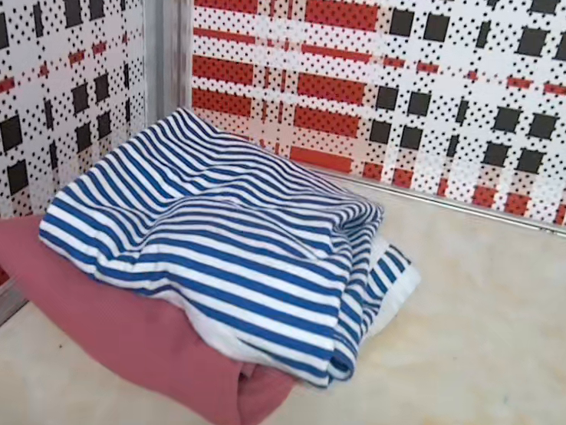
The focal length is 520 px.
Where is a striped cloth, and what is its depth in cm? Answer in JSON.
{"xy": [194, 221], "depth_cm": 29.1}
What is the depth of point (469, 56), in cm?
46.3
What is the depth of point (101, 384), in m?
0.28
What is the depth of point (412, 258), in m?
0.39
